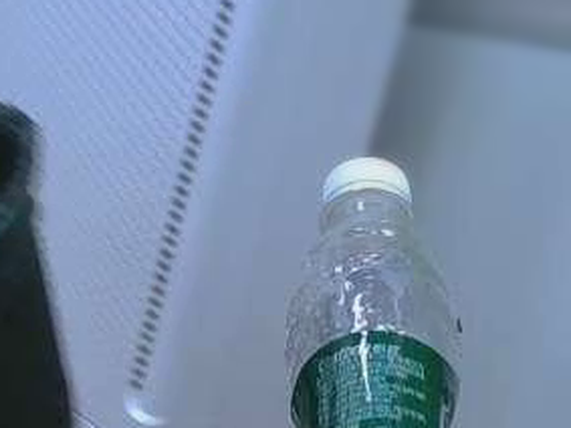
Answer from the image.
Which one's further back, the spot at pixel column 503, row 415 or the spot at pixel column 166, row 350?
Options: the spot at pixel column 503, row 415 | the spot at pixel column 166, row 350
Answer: the spot at pixel column 503, row 415
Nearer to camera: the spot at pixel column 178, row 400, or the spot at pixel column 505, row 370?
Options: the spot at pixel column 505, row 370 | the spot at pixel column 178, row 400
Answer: the spot at pixel column 178, row 400
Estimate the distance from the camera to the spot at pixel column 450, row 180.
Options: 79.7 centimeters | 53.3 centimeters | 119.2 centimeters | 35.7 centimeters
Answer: 119.2 centimeters
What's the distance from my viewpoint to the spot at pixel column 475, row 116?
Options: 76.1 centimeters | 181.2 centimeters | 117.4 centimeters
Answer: 117.4 centimeters
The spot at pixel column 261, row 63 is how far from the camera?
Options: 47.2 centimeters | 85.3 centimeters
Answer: 85.3 centimeters
